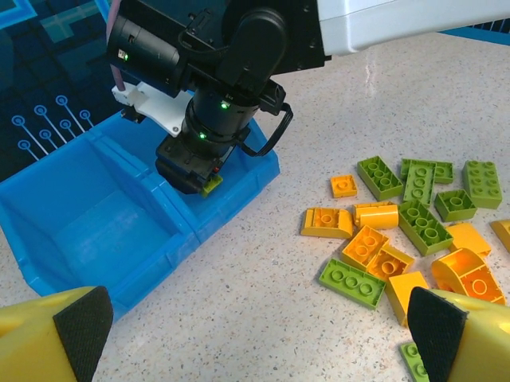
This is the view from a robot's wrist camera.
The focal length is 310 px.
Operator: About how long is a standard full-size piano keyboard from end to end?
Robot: A standard 88-key piano keyboard is about 1.2 metres long.
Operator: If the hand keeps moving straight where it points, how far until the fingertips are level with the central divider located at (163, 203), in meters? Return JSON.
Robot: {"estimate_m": 0.233}
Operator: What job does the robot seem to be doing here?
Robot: It seems to be sorting toy building bricks into a blue bin.
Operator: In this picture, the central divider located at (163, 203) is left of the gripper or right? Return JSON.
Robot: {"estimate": "left"}
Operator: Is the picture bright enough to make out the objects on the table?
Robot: Yes, the table is well lit and the objects on it are easy to make out.
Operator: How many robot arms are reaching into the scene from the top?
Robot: Just one
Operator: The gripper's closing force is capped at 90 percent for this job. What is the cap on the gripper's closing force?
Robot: The closing force is capped at 90 percent.
